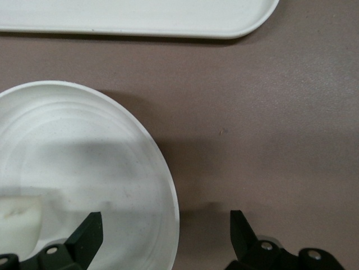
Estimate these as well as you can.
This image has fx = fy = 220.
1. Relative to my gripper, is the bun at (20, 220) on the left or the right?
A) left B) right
A
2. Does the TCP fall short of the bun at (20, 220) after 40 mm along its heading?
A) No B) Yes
A
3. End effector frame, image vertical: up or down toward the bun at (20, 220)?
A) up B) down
B
